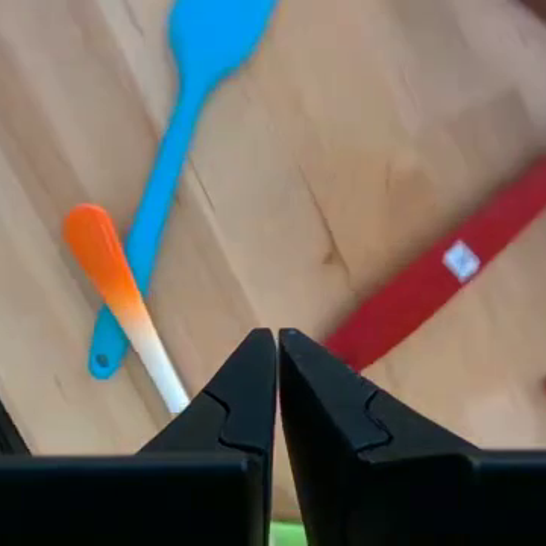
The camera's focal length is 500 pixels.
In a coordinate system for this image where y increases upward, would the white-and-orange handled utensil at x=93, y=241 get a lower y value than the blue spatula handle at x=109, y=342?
No.

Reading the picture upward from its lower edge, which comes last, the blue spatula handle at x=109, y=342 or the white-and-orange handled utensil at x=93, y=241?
The white-and-orange handled utensil.

